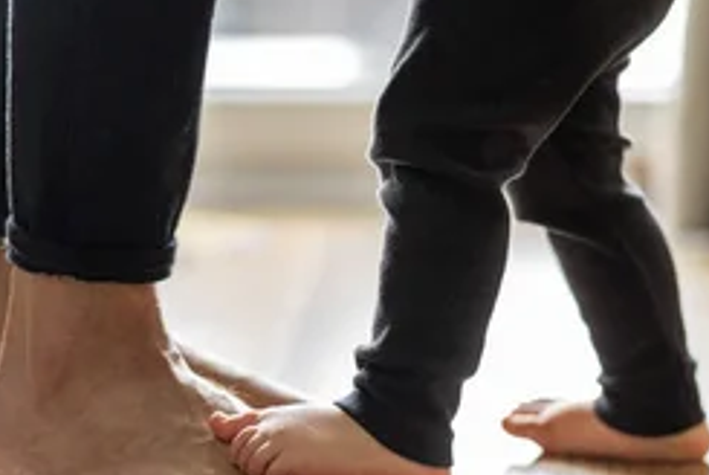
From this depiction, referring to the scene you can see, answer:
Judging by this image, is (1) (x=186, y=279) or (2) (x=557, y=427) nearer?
(2) (x=557, y=427)

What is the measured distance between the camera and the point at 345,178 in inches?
115

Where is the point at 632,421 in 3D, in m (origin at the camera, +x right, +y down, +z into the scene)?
(0.18, 0.12, 1.42)

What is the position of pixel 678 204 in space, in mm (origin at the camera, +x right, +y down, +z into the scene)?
(371, -38, 2537)

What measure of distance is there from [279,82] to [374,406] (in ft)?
5.91

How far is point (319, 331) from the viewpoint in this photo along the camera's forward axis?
1937mm

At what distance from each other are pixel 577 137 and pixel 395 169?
0.18 m

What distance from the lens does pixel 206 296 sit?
2.14m

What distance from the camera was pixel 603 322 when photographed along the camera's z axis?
141 cm

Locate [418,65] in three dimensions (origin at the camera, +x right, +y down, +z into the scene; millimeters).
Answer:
(34, -93, 1196)

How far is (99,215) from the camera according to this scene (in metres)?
1.20

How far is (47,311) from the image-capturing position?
1.24m

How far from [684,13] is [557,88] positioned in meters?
1.42

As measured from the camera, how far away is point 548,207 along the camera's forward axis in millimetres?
1373

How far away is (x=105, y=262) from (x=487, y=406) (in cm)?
48

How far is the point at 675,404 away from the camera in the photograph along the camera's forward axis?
141cm

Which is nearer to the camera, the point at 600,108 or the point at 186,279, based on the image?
the point at 600,108

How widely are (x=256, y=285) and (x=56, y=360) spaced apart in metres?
0.96

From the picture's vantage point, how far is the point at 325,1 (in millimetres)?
3053

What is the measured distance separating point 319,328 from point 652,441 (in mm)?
584
